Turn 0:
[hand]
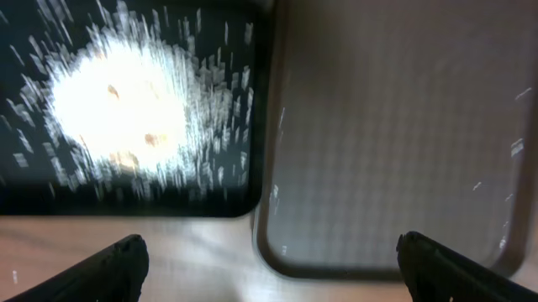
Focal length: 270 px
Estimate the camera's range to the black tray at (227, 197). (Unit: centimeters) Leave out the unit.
25.7
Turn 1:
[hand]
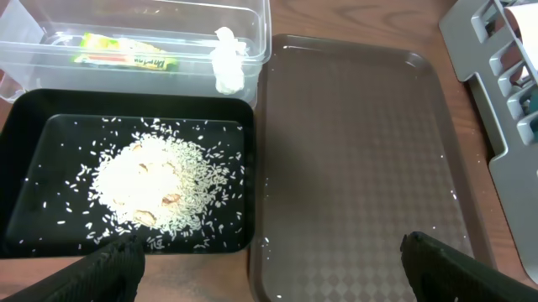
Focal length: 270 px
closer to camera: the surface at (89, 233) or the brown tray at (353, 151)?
surface at (89, 233)
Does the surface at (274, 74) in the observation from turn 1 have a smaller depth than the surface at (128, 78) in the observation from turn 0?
no
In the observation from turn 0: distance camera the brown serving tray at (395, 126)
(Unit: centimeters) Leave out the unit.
27.4
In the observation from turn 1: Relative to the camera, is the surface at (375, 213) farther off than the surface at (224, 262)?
yes
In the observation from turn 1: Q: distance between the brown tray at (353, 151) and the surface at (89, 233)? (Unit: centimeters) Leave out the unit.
33.7
